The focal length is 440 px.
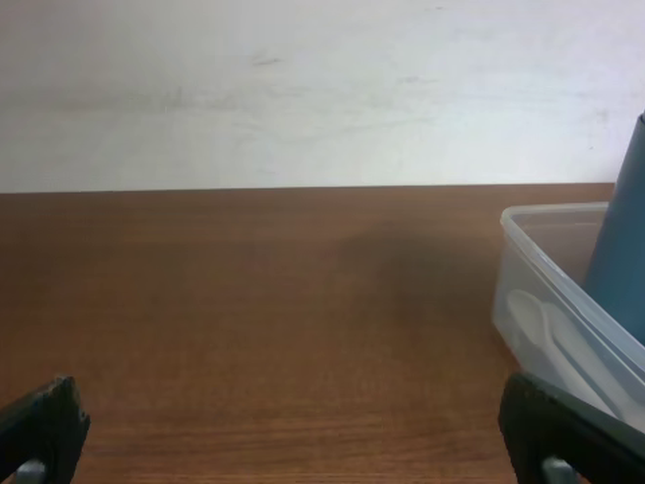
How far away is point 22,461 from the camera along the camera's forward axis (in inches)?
2.81

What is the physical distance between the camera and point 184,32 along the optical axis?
52.4 centimetres

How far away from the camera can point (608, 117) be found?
0.607m

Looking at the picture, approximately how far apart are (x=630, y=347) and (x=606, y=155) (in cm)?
50.9

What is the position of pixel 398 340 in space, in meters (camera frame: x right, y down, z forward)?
(0.061, 0.080, 0.358)

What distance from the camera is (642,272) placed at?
0.297m

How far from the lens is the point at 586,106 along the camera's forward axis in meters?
0.598

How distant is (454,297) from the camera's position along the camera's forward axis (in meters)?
0.408

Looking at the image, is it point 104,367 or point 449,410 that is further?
point 104,367

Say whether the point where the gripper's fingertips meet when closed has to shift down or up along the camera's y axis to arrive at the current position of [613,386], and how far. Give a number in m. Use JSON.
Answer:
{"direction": "down", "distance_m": 0.044}

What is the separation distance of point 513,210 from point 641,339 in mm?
123

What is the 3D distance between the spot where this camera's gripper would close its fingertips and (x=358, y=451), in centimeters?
20.2

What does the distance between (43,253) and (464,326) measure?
443mm

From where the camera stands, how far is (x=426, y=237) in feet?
1.658

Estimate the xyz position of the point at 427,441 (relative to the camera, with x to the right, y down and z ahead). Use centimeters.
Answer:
(6.6, 12.6, 27.8)

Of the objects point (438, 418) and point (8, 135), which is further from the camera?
point (8, 135)

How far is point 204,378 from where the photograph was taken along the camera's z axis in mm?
317

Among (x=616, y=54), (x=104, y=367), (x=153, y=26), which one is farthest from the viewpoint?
(x=616, y=54)

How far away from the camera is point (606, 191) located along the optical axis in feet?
2.050

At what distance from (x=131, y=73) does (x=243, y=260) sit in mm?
296

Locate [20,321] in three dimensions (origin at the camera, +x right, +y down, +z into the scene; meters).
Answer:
(-0.266, 0.071, 0.366)

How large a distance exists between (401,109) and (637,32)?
296 mm

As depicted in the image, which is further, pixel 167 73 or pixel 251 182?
pixel 251 182

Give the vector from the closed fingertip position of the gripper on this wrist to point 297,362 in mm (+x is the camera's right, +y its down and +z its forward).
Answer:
(-13, 58, 240)

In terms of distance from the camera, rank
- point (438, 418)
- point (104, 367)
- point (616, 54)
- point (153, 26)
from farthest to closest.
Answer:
1. point (616, 54)
2. point (153, 26)
3. point (104, 367)
4. point (438, 418)

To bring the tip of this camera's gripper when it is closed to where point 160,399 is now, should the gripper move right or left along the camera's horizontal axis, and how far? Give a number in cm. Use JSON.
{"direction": "left", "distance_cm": 10.7}

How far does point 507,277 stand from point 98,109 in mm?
530
